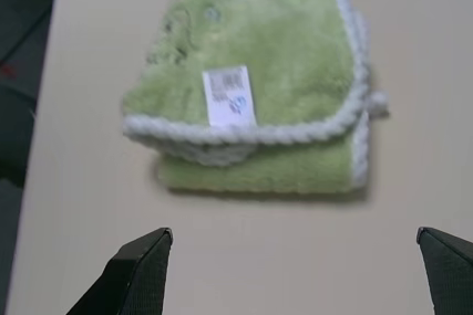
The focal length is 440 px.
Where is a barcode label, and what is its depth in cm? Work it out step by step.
Location: (228, 96)
Edges: (206, 100), (250, 94)
Size in pixels = sqrt((250 - 206)^2 + (100 - 94)^2) = 44 px
True size: about 2.6 cm
Distance = focal length * true size / size in pixels = 440 * 2.6 / 44 = 26.0 cm
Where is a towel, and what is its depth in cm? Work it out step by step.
Location: (278, 33)
Edges: (141, 76), (368, 78)
Size in pixels = sqrt((368 - 141)^2 + (78 - 76)^2) = 227 px
True size: about 13.5 cm
Distance = focal length * true size / size in pixels = 440 * 13.5 / 227 = 26.2 cm
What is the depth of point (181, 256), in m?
0.257
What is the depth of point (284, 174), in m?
0.253
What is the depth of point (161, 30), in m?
0.280
